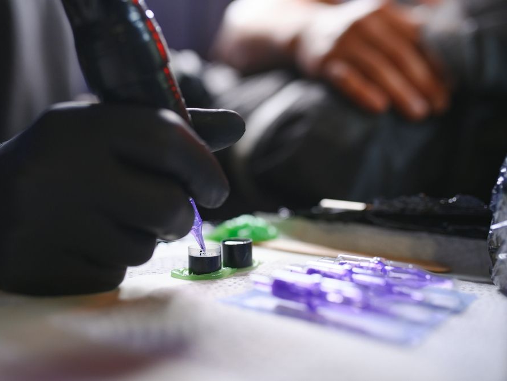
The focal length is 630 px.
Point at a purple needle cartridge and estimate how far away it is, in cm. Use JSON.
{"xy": [197, 226], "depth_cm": 25.0}
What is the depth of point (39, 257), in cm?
21.8
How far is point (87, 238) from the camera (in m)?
0.215
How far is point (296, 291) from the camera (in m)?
0.211
